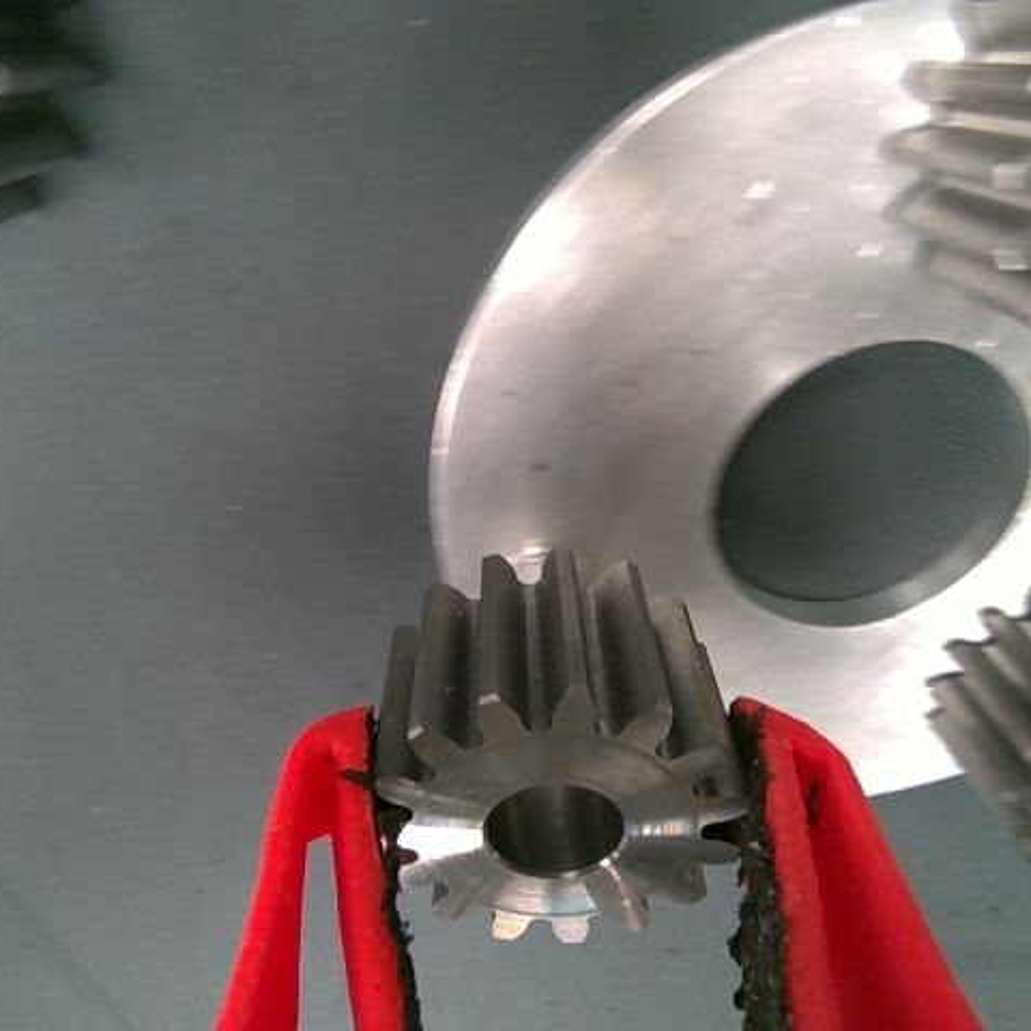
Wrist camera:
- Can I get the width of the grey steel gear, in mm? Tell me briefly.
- 36 millimeters or so.
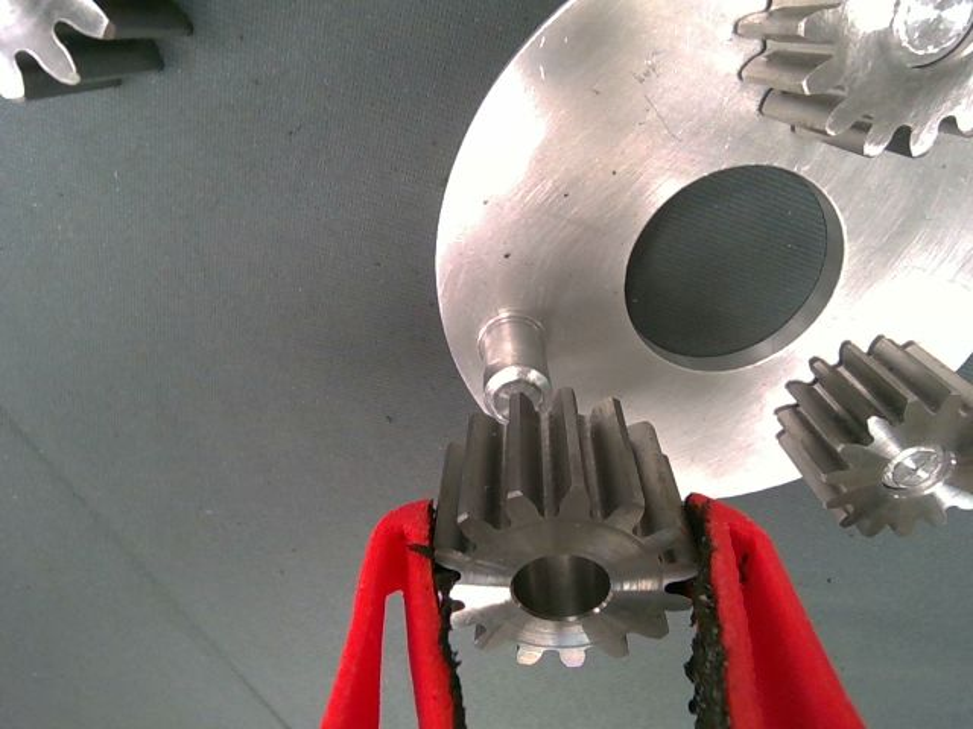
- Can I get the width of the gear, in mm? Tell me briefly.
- 36 millimeters or so.
